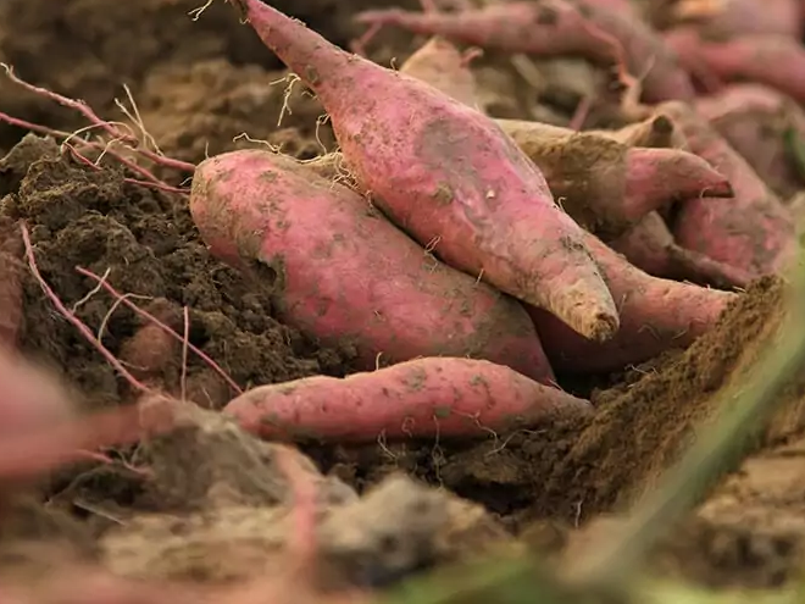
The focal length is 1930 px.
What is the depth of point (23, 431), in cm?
59.9
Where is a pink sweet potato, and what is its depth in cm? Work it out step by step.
Location: (401, 405)
Edge pixels: (226, 413), (584, 402)
Size in the image = sqrt((584 - 226)^2 + (413 - 402)^2) = 358 px
Physical size: about 13.7 cm
Depth = focal length * physical size / size in the image = 1930 * 13.7 / 358 = 73.9 cm
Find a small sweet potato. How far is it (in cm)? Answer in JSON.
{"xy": [428, 160], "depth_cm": 77.8}
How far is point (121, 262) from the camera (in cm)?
75.1
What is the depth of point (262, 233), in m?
0.779
